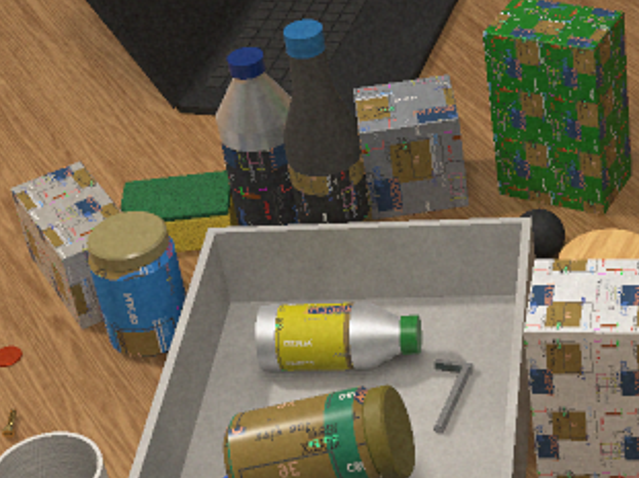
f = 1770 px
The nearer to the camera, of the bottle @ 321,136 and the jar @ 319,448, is the jar.
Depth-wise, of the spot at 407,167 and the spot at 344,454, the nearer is the spot at 344,454.
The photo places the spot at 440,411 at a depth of 4.3 feet.
